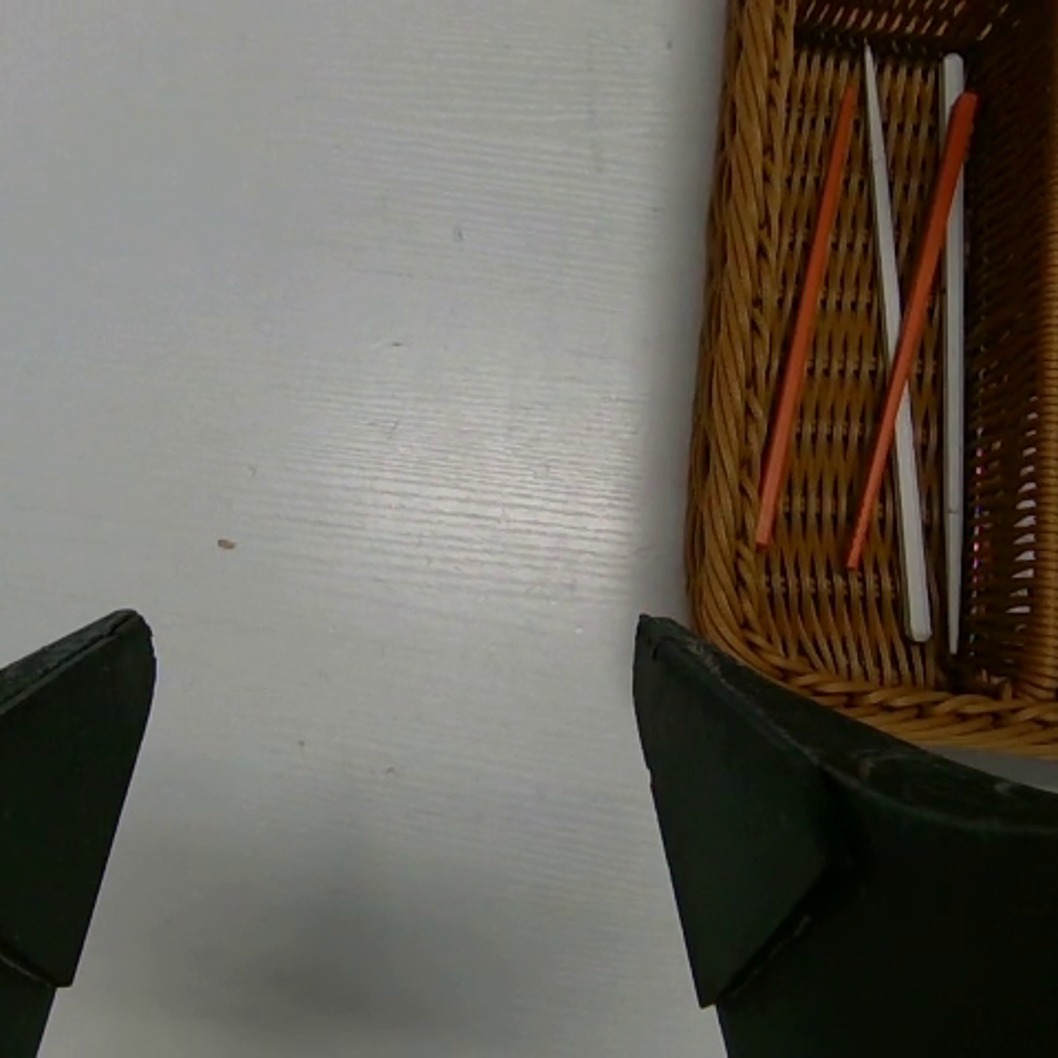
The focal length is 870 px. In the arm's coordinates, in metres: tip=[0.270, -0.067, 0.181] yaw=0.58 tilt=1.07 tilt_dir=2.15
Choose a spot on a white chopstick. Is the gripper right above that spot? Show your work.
White chopstick: at (904, 441)
Going straight down, the gripper lands at: (405, 668)
Gap right in the picture ~ 0.179 m
Gap up in the picture ~ 0.080 m
Picture right, in the arm's axes = (cos(yaw), sin(yaw)) = (cos(0.58), sin(0.58)) = (0.836, 0.548)
Picture up, in the arm's axes = (-sin(yaw), cos(yaw)) = (-0.548, 0.836)
Move = gap right * picture right + gap up * picture up = 0.179 * (0.836, 0.548) + 0.080 * (-0.548, 0.836) = (0.106, 0.165) m
New position = tip + move = (0.270, -0.067) + (0.106, 0.165) = (0.376, 0.098) m
Length of the move = sqrt(0.106**2 + 0.165**2) = 0.196 m
Lined up (within 0.02 m)? 0.196 >= 0.02, so no
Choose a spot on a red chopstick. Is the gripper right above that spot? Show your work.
Red chopstick: at (962, 115)
Going straight down, the gripper lands at: (405, 668)
Gap right in the picture ~ 0.211 m
Gap up in the picture ~ 0.207 m
Picture right, in the arm's axes = (cos(yaw), sin(yaw)) = (cos(0.58), sin(0.58)) = (0.836, 0.548)
Picture up, in the arm's axes = (-sin(yaw), cos(yaw)) = (-0.548, 0.836)
Move = gap right * picture right + gap up * picture up = 0.211 * (0.836, 0.548) + 0.207 * (-0.548, 0.836) = (0.063, 0.289) m
New position = tip + move = (0.270, -0.067) + (0.063, 0.289) = (0.333, 0.222) m
Length of the move = sqrt(0.063**2 + 0.289**2) = 0.296 m
Lined up (within 0.02 m)? 0.296 >= 0.02, so no
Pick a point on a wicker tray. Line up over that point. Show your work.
Wicker tray: at (785, 607)
Going straight down, the gripper lands at: (405, 668)
Gap right in the picture ~ 0.136 m
Gap up in the picture ~ 0.021 m
Picture right, in the arm's axes = (cos(yaw), sin(yaw)) = (cos(0.58), sin(0.58)) = (0.836, 0.548)
Picture up, in the arm's axes = (-sin(yaw), cos(yaw)) = (-0.548, 0.836)
Move = gap right * picture right + gap up * picture up = 0.136 * (0.836, 0.548) + 0.021 * (-0.548, 0.836) = (0.102, 0.092) m
New position = tip + move = (0.270, -0.067) + (0.102, 0.092) = (0.372, 0.025) m
Length of the move = sqrt(0.102**2 + 0.092**2) = 0.137 m
Lined up already (within 0.02 m)? 0.137 >= 0.02, so no
